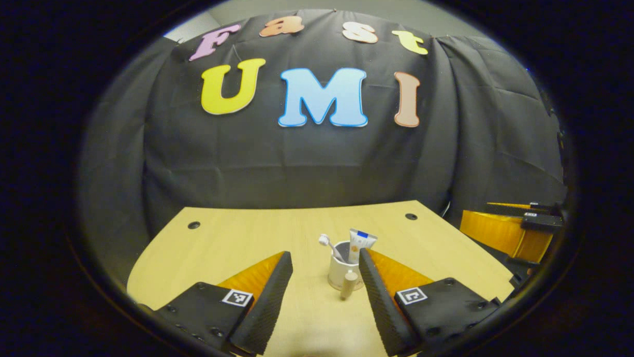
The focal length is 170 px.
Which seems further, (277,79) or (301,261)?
(277,79)

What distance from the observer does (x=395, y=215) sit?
2.112 feet

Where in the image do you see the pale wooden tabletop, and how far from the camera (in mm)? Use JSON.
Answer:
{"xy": [237, 237], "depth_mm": 486}

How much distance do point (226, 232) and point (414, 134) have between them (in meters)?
0.974

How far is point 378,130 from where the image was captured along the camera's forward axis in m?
0.737

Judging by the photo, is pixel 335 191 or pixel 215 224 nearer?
pixel 215 224

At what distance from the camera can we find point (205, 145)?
0.708 meters

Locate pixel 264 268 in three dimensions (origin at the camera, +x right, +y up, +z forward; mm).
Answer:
(-40, -77, 104)

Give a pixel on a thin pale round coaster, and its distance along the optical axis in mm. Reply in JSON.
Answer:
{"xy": [336, 285], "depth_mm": 296}

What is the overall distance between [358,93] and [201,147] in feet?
2.800

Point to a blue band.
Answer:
[363,234]

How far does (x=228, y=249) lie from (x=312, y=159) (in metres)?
0.552

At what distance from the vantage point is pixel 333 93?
671mm

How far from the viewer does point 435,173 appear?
0.776m

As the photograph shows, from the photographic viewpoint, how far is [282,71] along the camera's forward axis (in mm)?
627

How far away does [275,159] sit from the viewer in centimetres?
75.4

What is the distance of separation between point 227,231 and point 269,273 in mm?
524

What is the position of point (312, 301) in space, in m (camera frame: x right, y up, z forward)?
(-0.011, -0.301, 0.263)

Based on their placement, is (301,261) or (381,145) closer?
(301,261)

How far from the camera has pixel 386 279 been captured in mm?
84
